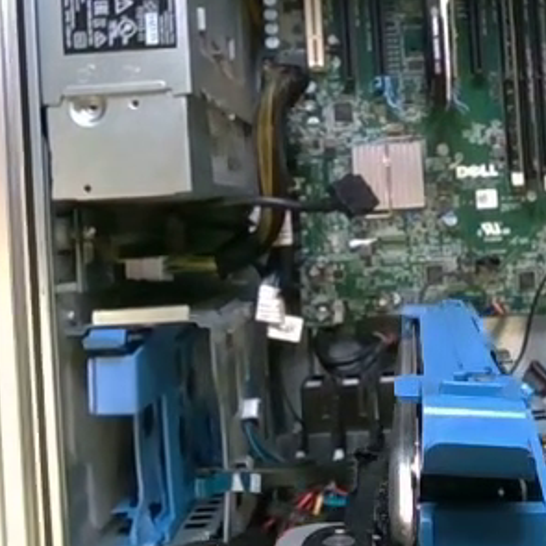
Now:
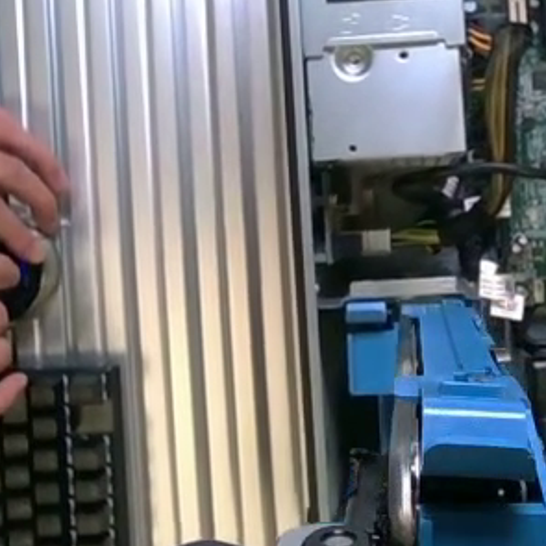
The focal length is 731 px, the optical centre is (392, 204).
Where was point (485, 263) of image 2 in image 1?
[265, 288]
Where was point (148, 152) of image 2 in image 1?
out of view
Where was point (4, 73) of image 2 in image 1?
out of view
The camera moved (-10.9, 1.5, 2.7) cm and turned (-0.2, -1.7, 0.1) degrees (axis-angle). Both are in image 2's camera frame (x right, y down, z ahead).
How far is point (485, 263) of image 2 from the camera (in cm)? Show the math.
Match in image 1: (265, 288)
Lens distortion: small
Without the rotation = (265, 288) rotated by (0.2, 1.7, -0.1) degrees = (287, 285)
Shift in x = 287 − 485 = -198 px
Pixels from centre = 287 − 392 = -105 px
Depth = (focal length × move right − pixels from centre × move ahead) ÷ shift = (731 × (-10.9) − (-105) × 2.7) ÷ (-198) = (-7967.9 − (-283.5)) ÷ (-198) = -7684.4 ÷ (-198) = 38.8 cm
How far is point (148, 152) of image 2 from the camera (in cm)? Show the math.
Match in image 1: out of view, so can't triangulate
Depth by eye ≈ 47.3 cm
